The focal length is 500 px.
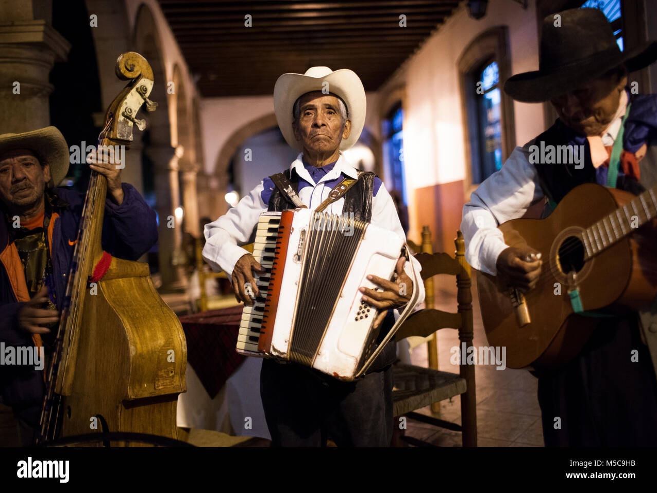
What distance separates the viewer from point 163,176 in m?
9.40

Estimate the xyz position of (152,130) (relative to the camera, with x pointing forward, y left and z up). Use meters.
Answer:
(9.06, 3.17, 2.09)

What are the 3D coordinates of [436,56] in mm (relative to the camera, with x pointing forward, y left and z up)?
(9791, -2099, 3684)

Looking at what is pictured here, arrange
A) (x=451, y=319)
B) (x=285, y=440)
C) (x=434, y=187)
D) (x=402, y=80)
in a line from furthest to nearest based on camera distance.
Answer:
(x=402, y=80) → (x=434, y=187) → (x=451, y=319) → (x=285, y=440)

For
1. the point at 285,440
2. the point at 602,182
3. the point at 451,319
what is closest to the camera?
the point at 602,182

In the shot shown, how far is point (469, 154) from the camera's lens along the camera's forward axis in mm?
8566

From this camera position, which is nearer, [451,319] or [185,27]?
[451,319]

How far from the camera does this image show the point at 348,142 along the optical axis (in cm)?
200

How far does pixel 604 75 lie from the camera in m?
1.33

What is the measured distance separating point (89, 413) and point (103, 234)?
68 cm

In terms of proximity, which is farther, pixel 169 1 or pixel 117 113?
pixel 169 1

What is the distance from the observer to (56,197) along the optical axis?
2013 mm

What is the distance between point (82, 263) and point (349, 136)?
1.06 m

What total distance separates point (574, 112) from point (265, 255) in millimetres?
993

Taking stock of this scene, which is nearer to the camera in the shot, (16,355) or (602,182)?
(602,182)

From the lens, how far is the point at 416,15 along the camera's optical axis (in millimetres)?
8820

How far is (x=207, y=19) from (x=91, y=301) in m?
8.12

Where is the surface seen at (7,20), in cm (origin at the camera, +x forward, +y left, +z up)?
(322, 206, 145)

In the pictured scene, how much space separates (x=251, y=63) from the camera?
11094 millimetres

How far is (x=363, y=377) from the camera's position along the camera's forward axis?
5.32ft

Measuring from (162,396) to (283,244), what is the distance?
68 centimetres

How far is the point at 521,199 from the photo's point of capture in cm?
158

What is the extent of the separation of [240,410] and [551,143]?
1.97 metres
